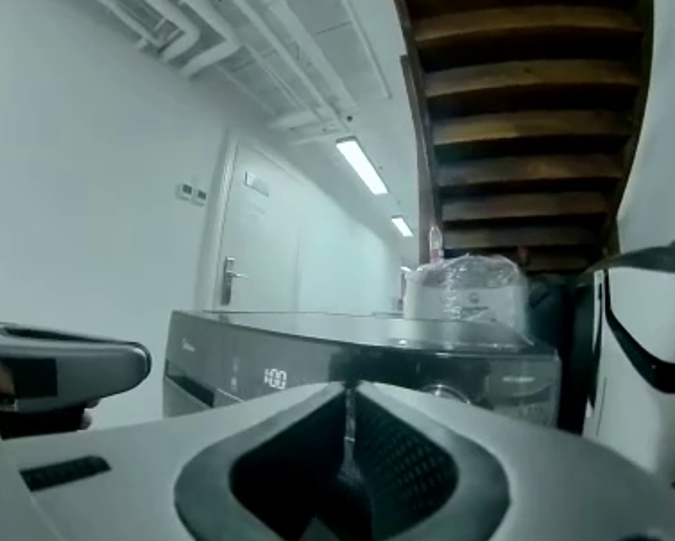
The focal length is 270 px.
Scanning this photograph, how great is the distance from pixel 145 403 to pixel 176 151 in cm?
144.3

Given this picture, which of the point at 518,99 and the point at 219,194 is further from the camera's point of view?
the point at 219,194

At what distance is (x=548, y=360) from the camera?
0.182 meters

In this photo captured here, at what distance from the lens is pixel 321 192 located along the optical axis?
2968 mm

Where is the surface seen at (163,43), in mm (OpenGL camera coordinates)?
(-1016, 1283, -1108)

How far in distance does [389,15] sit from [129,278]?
1923mm

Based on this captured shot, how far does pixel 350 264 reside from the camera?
3.654 metres

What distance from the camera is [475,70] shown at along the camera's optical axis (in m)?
1.043

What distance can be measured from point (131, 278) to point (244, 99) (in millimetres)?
1568

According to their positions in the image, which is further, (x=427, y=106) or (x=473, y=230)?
(x=473, y=230)

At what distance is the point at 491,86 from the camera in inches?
40.00

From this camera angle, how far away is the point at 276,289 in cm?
228.3

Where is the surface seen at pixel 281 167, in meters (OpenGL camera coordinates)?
(-0.509, 0.932, -2.331)

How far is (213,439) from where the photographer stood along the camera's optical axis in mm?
68

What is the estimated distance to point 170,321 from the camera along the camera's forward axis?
1.518 ft

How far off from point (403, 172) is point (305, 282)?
1.788m

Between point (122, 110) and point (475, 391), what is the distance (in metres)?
1.782

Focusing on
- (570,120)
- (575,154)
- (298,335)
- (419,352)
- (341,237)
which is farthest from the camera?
(341,237)

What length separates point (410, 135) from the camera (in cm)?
237.9

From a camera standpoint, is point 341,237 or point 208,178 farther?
point 341,237

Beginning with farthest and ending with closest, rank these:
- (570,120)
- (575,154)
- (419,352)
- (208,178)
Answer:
(208,178)
(575,154)
(570,120)
(419,352)

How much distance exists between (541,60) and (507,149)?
1.740 ft

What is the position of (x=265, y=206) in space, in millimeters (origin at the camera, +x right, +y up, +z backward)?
(-594, 522, -2159)
